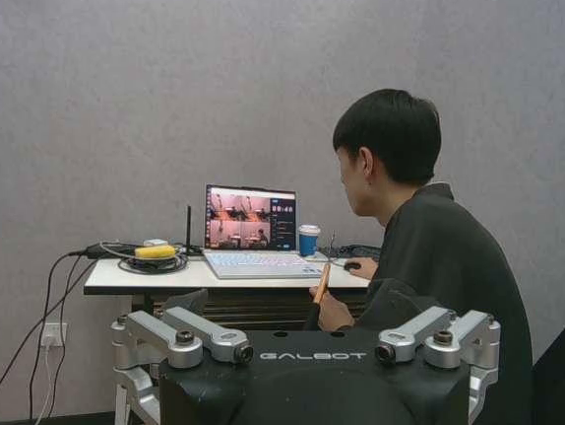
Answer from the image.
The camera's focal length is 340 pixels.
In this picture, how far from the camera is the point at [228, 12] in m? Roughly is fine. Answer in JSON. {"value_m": 1.19}
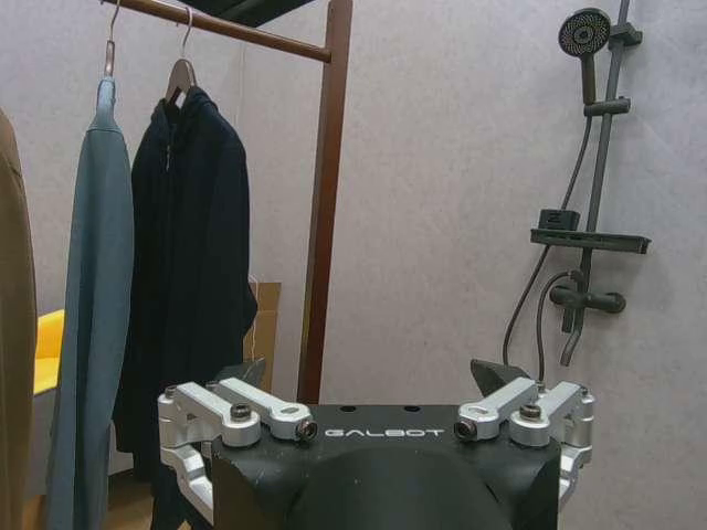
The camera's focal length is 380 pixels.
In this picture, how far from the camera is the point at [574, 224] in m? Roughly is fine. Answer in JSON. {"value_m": 1.01}
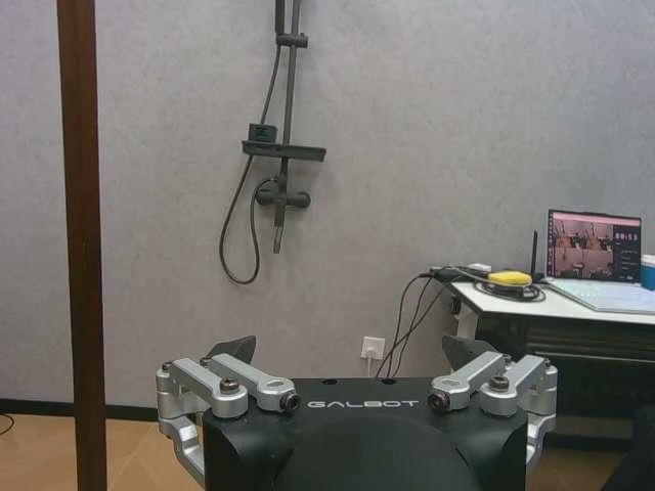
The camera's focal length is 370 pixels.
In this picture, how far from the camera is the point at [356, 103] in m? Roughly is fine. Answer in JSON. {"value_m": 1.22}
